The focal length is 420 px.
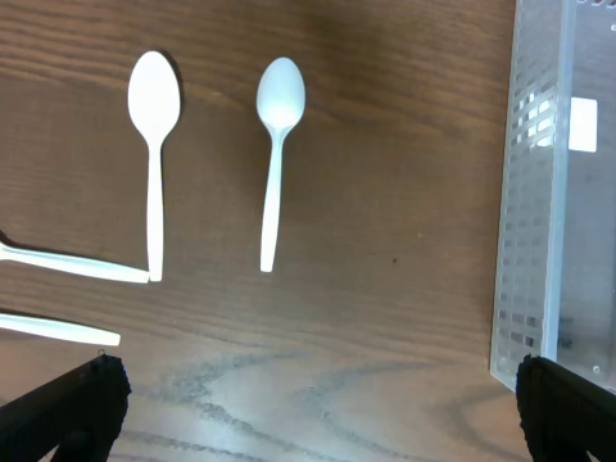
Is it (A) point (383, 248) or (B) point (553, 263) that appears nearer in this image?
(B) point (553, 263)

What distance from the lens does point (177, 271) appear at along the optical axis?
0.314 metres

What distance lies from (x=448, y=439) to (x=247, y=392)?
0.161m

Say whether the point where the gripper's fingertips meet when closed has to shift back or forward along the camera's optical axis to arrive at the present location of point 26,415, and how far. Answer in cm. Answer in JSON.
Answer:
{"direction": "back", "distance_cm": 2.8}

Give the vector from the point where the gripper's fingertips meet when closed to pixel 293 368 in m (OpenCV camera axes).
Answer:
(-0.012, 0.070, 0.220)

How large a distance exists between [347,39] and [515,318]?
0.825 feet

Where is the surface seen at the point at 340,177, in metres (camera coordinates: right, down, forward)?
(0.026, -0.042, 0.328)

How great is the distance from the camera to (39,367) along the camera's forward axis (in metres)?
0.303

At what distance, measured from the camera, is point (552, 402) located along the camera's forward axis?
79 millimetres

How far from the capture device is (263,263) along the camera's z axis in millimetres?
319

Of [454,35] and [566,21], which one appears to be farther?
[454,35]

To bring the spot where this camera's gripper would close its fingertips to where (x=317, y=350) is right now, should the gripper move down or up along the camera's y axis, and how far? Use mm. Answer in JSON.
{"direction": "down", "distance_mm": 58}

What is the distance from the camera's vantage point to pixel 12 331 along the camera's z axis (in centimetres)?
30.3

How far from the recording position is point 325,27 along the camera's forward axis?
0.335 m

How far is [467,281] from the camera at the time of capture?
329 millimetres

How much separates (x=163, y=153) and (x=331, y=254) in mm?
150

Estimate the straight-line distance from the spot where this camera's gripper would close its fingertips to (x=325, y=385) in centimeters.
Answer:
23.6

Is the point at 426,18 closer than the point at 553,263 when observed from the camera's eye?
No

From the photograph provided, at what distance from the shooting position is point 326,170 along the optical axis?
327mm

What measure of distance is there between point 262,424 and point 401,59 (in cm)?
30.6

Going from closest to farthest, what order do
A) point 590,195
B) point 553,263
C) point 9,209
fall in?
point 553,263
point 9,209
point 590,195

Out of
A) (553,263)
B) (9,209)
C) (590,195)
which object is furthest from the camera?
(590,195)

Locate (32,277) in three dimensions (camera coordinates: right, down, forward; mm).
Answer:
(-201, 34, 307)

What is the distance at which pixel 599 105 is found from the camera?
1.129 ft

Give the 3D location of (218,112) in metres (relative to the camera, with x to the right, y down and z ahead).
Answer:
(-0.069, -0.092, 0.325)

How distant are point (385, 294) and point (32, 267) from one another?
26.4cm

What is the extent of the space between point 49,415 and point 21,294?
286 millimetres
